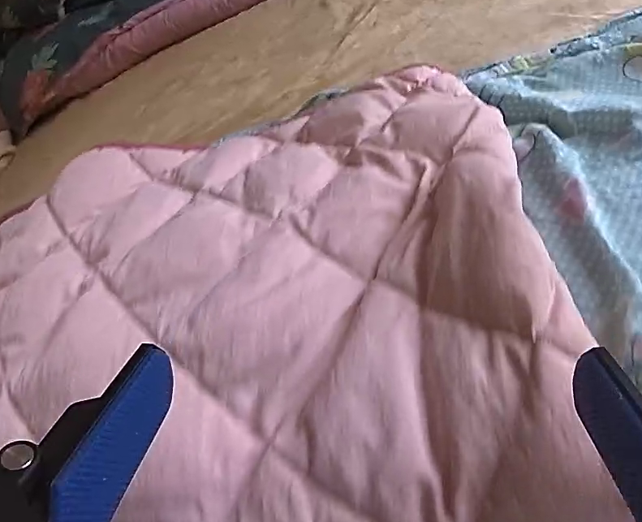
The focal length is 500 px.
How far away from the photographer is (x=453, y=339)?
15.3cm

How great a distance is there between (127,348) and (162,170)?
0.166 meters

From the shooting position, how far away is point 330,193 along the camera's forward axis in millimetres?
229

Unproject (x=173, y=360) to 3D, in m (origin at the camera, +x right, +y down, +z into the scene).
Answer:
(-0.057, 0.039, 0.185)

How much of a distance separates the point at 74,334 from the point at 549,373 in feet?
0.638

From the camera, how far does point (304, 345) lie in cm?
17.4

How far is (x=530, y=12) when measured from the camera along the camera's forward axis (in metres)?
0.469

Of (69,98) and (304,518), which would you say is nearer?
(304,518)

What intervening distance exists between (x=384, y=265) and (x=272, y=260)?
0.048m

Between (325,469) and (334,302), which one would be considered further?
(334,302)

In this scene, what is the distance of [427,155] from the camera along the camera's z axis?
0.229 m

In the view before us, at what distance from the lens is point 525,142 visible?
0.309m

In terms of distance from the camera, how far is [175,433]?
163 millimetres

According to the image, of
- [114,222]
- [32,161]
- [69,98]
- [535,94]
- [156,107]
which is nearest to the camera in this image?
[114,222]

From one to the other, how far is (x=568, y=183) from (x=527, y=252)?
146mm

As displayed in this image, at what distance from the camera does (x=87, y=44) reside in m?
1.044

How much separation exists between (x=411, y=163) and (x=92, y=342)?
0.168 metres

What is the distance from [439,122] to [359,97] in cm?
7.1

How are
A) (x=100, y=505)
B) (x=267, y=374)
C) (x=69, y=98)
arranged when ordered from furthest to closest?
(x=69, y=98), (x=267, y=374), (x=100, y=505)

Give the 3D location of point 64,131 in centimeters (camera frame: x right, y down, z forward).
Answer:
(-56.0, -26.2, 95.0)

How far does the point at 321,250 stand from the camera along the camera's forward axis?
0.206m

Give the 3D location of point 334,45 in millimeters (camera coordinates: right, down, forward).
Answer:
(14, -278, 607)

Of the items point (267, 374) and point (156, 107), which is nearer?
point (267, 374)
